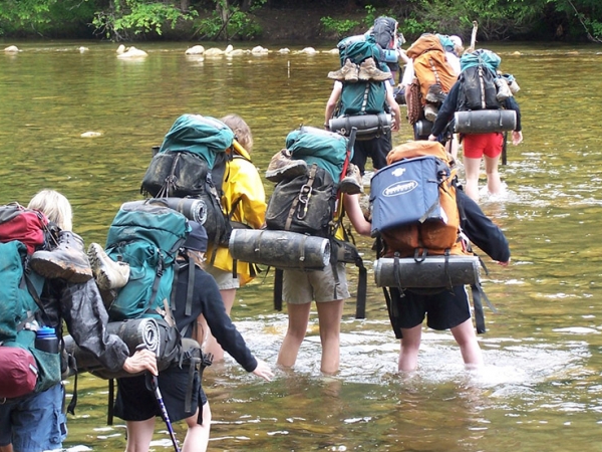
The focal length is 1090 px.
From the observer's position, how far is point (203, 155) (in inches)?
241

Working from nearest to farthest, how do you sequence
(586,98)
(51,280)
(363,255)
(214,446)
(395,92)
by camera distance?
(51,280) → (214,446) → (363,255) → (395,92) → (586,98)

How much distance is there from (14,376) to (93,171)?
405 inches

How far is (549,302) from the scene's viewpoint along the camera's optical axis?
8.20m

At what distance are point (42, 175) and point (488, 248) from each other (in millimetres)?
8926

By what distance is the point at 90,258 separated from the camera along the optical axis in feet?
15.2

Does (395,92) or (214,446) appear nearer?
(214,446)

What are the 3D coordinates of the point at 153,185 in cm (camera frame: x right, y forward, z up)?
(-82, 603, 23)

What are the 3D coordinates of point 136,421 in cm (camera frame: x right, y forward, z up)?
(-77, 507, -91)

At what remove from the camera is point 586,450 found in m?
5.56

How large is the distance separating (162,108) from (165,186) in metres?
15.3

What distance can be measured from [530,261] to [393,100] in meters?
2.26

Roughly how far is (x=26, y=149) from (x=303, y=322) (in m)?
10.7

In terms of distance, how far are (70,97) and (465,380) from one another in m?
18.8

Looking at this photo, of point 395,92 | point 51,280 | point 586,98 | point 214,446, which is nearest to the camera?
point 51,280

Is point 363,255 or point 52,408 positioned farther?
point 363,255

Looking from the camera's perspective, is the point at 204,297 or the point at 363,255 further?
the point at 363,255

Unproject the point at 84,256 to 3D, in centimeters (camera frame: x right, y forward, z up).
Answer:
(-91, 454, -13)

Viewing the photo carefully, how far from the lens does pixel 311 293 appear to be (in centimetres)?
635

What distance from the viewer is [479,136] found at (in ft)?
34.8

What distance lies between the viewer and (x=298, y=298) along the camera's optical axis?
6.38 m

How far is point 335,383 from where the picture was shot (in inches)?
262

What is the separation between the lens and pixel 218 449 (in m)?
5.69
